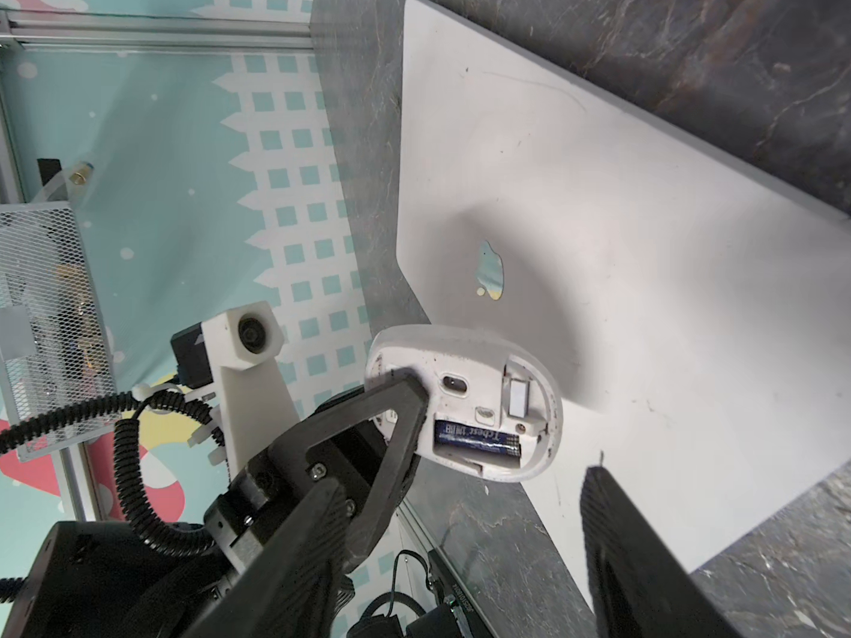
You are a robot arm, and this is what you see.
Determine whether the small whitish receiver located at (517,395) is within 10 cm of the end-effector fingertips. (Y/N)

Y

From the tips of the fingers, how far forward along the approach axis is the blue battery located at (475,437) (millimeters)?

around 70 mm

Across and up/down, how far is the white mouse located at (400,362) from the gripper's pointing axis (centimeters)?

left 2.7 cm, down 2.9 cm

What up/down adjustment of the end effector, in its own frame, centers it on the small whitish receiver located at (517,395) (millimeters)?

down 25 mm

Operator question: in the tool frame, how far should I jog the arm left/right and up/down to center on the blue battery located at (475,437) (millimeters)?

right 8 mm, down 51 mm

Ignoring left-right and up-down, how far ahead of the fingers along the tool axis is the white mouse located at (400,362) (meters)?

around 0.091 m

